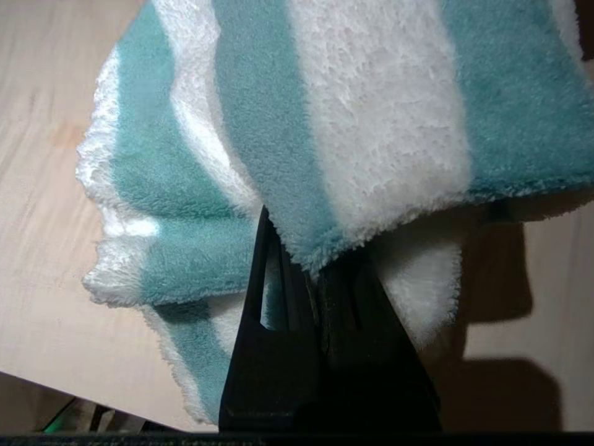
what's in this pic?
A black gripper at a fluffy teal and white striped cloth, over a light wood-look surface.
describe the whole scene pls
A wrist or hand-held camera looks down past black gripper fingers at a bunched-up, fluffy cloth with teal and white stripes. Under it is a pale wood-look surface, with dark shadows to the lower right. The surface's edge shows at the lower left, with a darker area beyond it.
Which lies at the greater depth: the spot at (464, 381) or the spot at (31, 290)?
the spot at (31, 290)
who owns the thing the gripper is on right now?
Can't tell from the photo.
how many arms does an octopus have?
Eight
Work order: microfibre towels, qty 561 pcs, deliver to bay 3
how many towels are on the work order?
561 pcs
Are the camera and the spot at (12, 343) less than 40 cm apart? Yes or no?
yes
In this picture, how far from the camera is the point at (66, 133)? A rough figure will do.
34 cm
